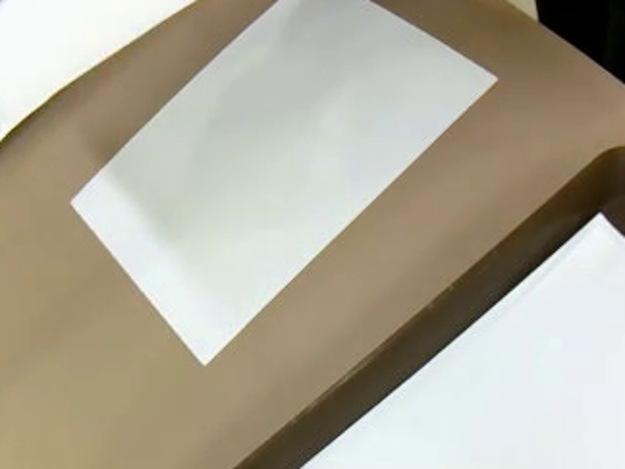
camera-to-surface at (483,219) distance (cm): 45.4
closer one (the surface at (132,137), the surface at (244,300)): surface at (244,300)
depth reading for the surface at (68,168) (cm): 59.4
